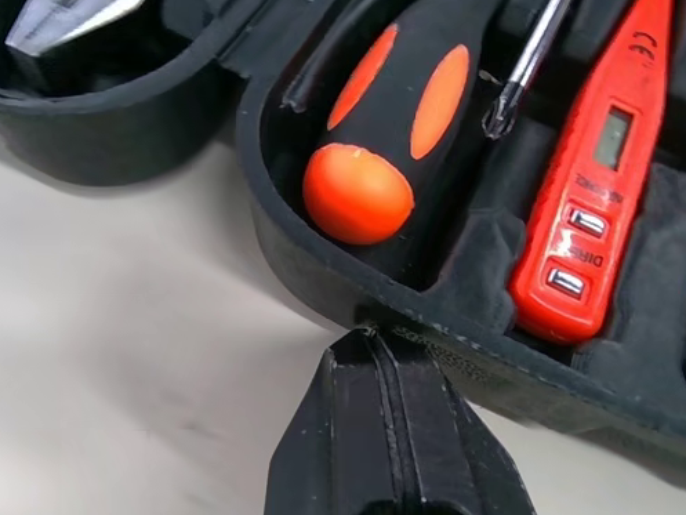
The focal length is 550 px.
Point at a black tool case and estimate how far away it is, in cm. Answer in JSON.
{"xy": [148, 97], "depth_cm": 9.6}
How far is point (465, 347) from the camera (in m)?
0.085
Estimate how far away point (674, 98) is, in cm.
11.9
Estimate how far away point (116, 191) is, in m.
0.114
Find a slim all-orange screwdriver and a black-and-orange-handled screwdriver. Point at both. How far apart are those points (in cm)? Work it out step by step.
Slim all-orange screwdriver: pixel (565, 276), depth ≈ 9.8 cm
Black-and-orange-handled screwdriver: pixel (402, 105), depth ≈ 10.1 cm
Offset across the image ≈ 4.3 cm
Depth offset = 10.1 - 9.8 = 0.3 cm
Total distance = √(offset across the image² + depth offset²) = √(4.3² + 0.3²) = 4.3 cm
